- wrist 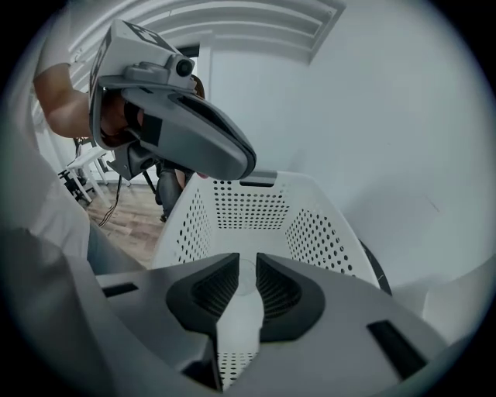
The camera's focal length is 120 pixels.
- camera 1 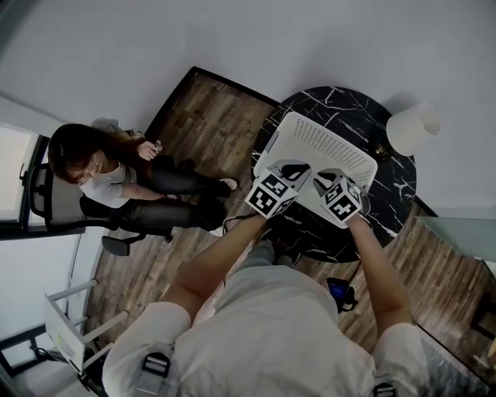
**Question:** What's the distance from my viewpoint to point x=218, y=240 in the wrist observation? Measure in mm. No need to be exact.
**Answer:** 320 millimeters.

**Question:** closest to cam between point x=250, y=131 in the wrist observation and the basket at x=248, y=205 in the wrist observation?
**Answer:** The basket at x=248, y=205 in the wrist observation.

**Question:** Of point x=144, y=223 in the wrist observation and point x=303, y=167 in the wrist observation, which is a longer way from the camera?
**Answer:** Point x=144, y=223 in the wrist observation.

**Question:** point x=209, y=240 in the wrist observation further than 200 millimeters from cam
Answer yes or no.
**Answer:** Yes.

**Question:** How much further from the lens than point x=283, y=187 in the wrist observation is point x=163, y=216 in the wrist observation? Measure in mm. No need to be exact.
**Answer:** 851 millimeters.

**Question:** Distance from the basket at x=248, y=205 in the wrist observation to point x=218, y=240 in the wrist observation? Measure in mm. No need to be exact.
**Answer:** 137 millimeters.

